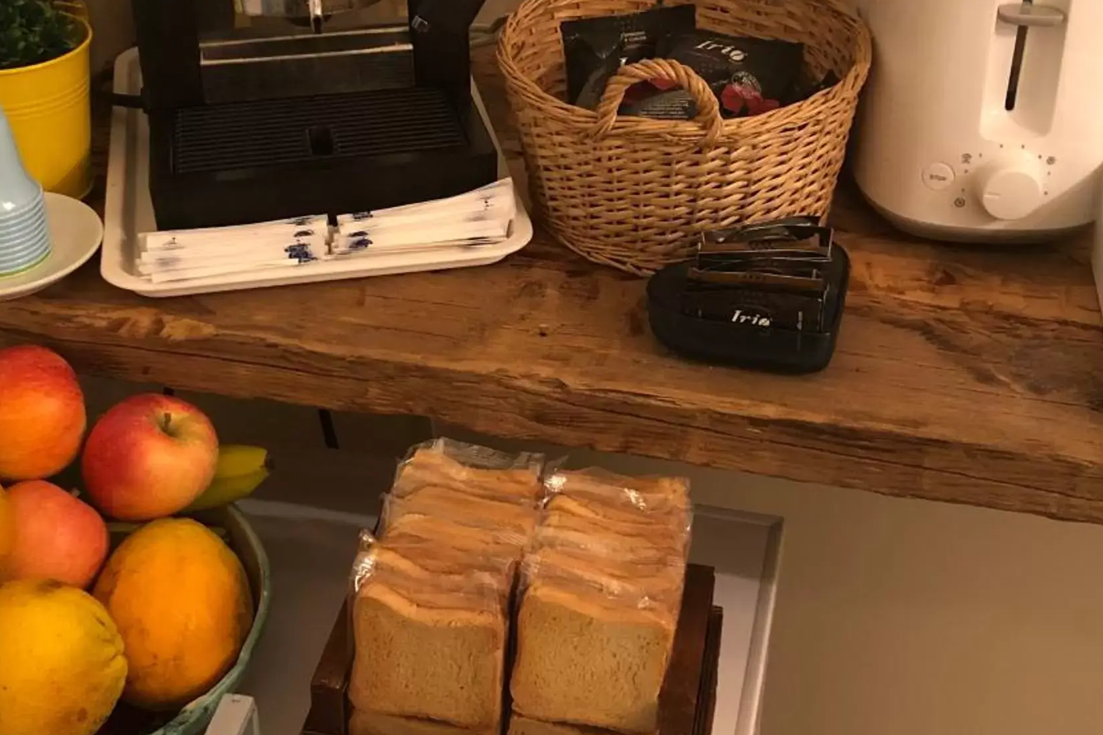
distance from the white toaster at (992, 38) to the white serving tray at (325, 269) ... 0.4 m
the drip tray at (318, 158) overall length ... 0.2 m
measured depth of the wicker basket at (708, 154) ... 1.3 m
sensor-to-drip tray at (318, 158) distance ... 1.3 m
